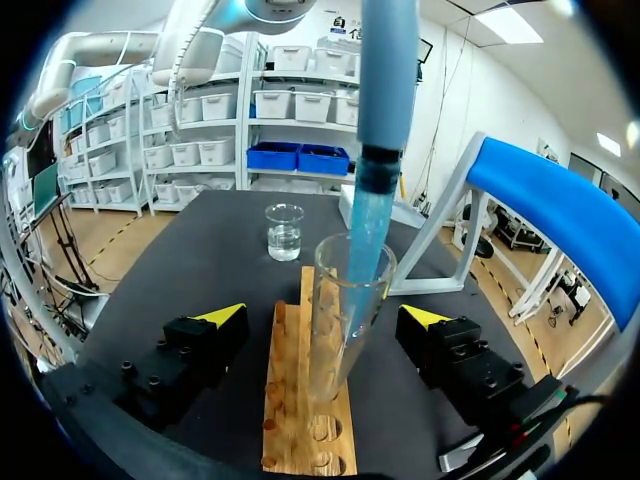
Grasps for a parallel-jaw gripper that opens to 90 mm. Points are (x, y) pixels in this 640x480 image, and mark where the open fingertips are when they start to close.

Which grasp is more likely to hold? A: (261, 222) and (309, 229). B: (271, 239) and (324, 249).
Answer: A

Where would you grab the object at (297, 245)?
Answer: [[260, 226], [308, 227]]

